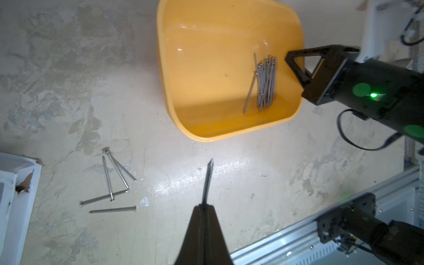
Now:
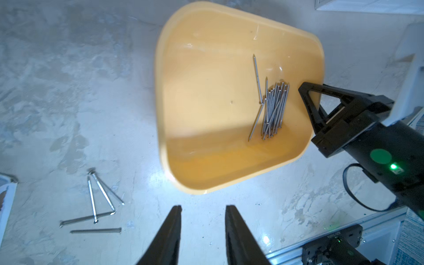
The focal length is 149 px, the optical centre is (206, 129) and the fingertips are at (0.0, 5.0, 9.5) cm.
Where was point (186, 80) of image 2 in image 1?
[182, 58]
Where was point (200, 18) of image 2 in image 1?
out of view
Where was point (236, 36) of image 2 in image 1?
[220, 13]
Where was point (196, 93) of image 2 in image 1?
[192, 69]
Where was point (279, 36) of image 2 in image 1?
[259, 9]
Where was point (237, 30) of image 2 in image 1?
[219, 4]
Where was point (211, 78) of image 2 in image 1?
[203, 55]
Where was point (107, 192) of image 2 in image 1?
[120, 170]
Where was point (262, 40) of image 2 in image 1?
[244, 17]
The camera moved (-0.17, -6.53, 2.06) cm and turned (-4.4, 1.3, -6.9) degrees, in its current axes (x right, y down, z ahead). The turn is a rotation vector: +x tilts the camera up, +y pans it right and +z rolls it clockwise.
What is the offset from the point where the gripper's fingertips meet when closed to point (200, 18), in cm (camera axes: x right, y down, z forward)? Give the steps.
Same point in image 1: out of view, so can't triangulate
Depth ~ 14.4 cm
Right of the camera ~ -0.6 cm
Down from the camera ~ -10.0 cm
From the fingertips = (right, down, depth) - fingertips = (-0.6, -10.0, 14.4) - (0.0, 5.0, 9.5) = (-0.6, -15.0, 4.9) cm
Between the fingers? no
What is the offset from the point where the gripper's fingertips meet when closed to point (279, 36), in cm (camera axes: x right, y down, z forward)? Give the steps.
Same point in image 1: (259, 9)
Lens distortion: small, but non-square pixels can throw off triangulation
Depth ~ 19.2 cm
Right of the camera ~ 9.6 cm
Down from the camera ~ -11.2 cm
From the fingertips = (right, down, depth) - fingertips = (9.6, -11.2, 19.2) - (0.0, 5.0, 9.5) = (9.6, -16.2, 9.7) cm
Between the fingers? no
